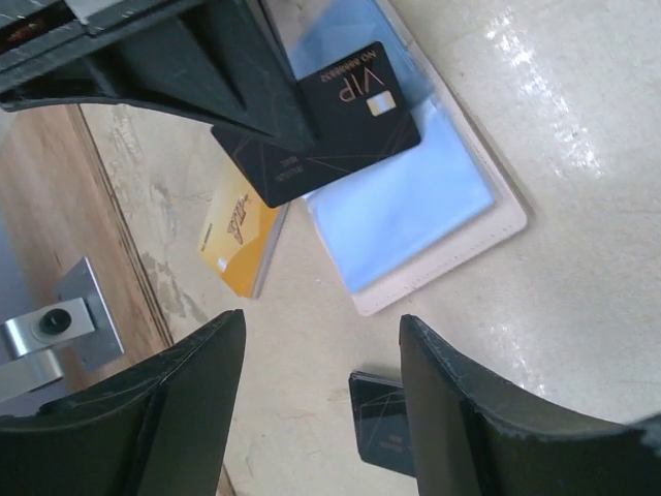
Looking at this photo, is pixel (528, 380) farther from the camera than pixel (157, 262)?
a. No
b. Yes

a

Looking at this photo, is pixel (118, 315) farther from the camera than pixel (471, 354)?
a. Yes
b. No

a

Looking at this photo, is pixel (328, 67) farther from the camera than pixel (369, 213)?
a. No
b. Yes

a

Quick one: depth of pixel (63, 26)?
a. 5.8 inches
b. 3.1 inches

a

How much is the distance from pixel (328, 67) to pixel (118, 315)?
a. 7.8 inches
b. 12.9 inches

b

